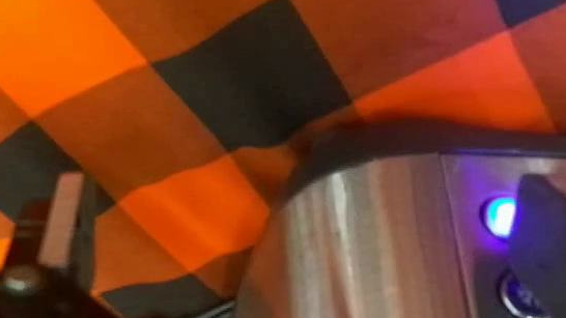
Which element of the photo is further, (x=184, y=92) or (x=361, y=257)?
(x=184, y=92)

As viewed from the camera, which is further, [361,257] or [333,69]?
[333,69]

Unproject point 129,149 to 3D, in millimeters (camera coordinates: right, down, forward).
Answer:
(-44, -3, 212)

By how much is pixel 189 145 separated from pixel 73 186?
0.069m

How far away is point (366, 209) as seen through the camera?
17.6 centimetres

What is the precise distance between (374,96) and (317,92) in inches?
0.56

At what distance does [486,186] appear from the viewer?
17.7 centimetres

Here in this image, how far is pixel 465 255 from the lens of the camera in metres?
0.168

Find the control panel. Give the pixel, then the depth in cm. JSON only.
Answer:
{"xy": [480, 282], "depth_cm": 16.6}

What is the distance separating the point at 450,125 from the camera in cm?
19.5

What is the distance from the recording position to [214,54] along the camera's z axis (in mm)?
189

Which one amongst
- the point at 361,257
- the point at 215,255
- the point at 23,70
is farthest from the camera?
the point at 215,255

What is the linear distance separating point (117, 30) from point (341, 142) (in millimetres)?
62

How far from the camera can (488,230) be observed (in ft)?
0.564

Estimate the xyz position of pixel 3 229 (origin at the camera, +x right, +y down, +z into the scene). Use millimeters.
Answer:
(-91, 23, 239)

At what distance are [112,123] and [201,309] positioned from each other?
88mm

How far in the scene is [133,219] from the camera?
233 millimetres

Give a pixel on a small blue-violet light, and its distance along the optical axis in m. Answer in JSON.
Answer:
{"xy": [501, 217], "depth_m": 0.175}

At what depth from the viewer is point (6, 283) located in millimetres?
110
